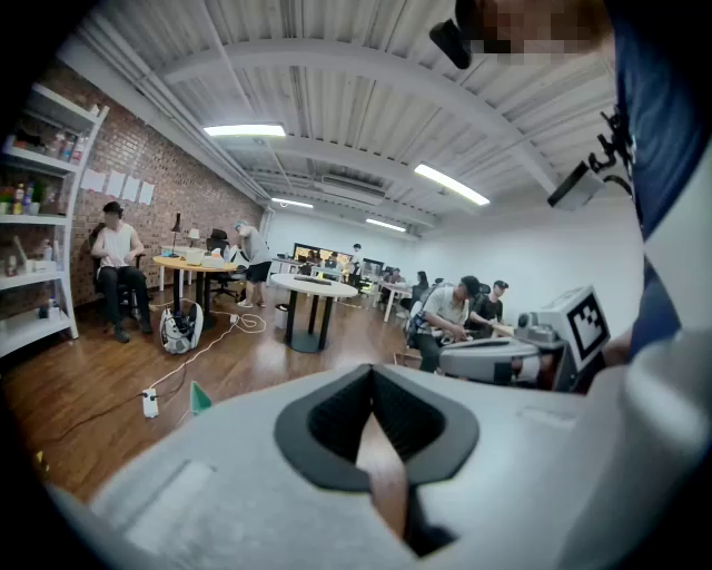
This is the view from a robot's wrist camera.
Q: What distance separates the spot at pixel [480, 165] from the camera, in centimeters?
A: Roughly 184.4cm.
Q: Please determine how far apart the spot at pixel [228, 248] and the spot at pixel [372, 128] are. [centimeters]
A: It comes to 241.4cm.
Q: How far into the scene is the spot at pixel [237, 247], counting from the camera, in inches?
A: 84.6in or so.
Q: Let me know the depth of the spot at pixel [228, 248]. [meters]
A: That's 1.661m.
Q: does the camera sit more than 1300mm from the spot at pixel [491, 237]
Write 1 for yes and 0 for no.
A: 1
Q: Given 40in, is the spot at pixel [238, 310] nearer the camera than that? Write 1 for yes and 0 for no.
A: 0
